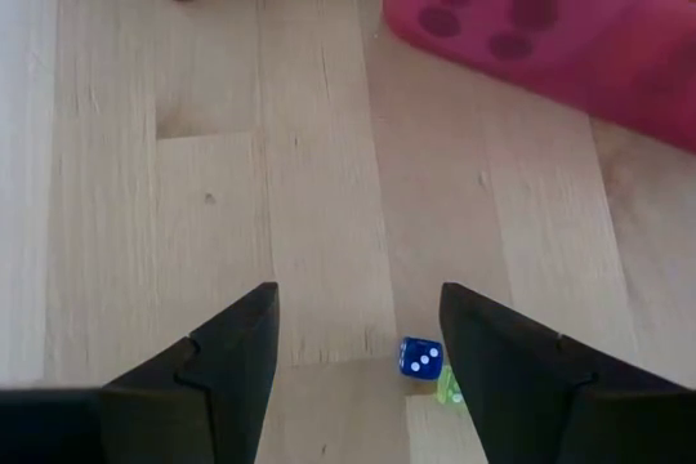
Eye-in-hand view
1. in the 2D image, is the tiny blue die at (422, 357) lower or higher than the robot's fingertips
Lower
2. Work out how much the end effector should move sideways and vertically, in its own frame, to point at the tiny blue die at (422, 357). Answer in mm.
Right by 24 mm, then down by 40 mm
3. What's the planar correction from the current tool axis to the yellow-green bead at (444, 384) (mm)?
Right by 33 mm, then down by 52 mm
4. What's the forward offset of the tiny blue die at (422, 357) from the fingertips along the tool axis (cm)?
3.0 cm
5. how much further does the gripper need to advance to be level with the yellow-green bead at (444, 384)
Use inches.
1.2 in
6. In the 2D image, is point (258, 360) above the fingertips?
No
